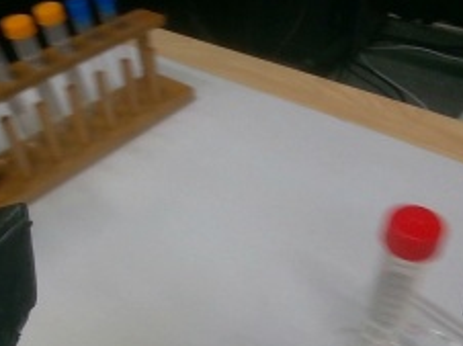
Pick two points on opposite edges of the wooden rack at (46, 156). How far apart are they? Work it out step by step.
Physical size ≈ 9.1 cm
Edges: (39, 67), (83, 168)
Apparent size = √((83 - 39)² + (168 - 67)²) = 110 px
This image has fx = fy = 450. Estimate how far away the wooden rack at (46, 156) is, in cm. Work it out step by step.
Depth = focal length × physical size / apparent size = 450 × 9.1 / 110 = 37.2 cm
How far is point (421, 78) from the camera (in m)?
1.683
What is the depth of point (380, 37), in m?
1.918
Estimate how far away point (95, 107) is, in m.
0.440
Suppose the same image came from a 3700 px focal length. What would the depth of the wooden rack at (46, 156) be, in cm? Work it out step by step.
Depth = focal length × physical size / apparent size = 3700 × 9.1 / 110 = 306.1 cm
